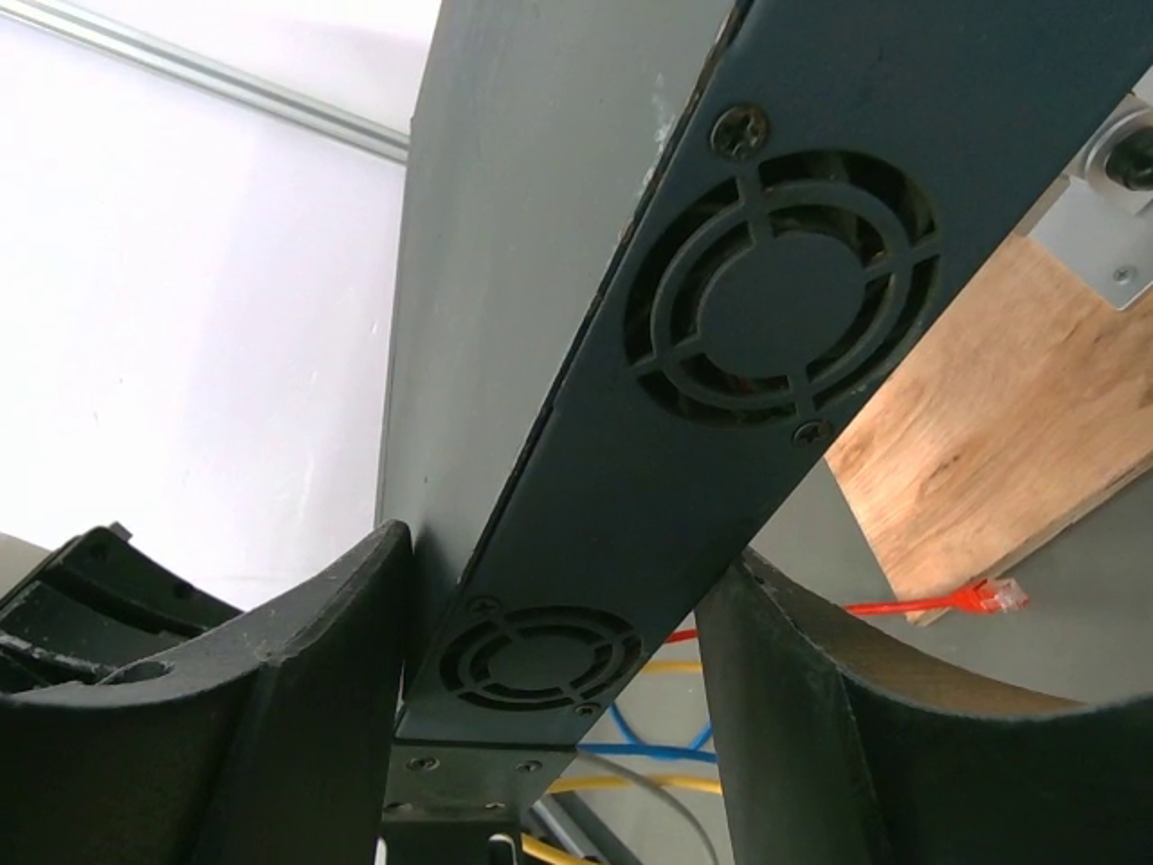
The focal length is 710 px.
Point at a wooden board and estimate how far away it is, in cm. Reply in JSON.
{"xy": [1011, 424], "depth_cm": 35.0}
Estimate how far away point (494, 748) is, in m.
0.148
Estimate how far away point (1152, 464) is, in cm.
29.6
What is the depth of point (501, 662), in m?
0.127
